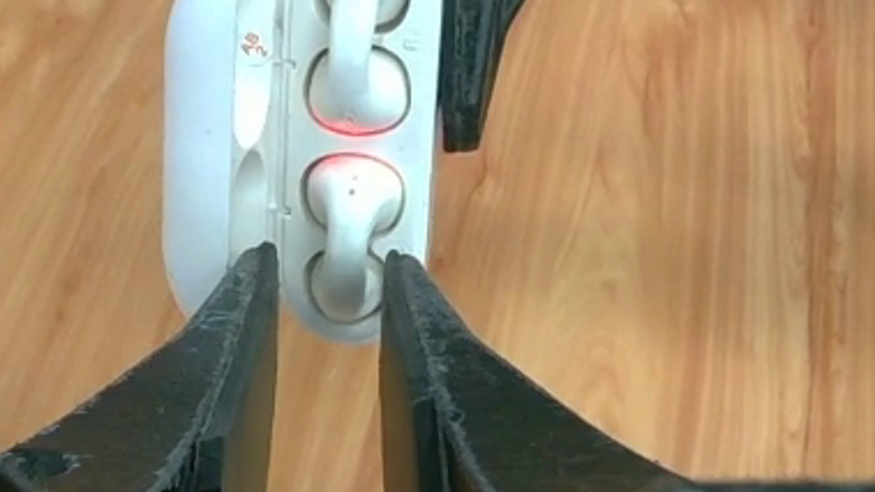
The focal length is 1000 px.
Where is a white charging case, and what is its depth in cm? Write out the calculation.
Location: (248, 139)
Edges: (164, 120), (431, 134)
Size in pixels = sqrt((431 - 164)**2 + (134 - 120)**2) = 267 px
Physical size ~ 4.0 cm
Distance = focal length * physical size / size in pixels = 1000 * 4.0 / 267 = 15.0 cm
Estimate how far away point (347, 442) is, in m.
0.477
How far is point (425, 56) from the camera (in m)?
0.150
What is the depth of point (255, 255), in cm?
13.8
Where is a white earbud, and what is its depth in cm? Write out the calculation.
Location: (356, 190)
Edges: (354, 155), (354, 319)
Size in pixels = 319 - 155 = 164 px
Physical size ~ 2.6 cm
Distance = focal length * physical size / size in pixels = 1000 * 2.6 / 164 = 15.9 cm
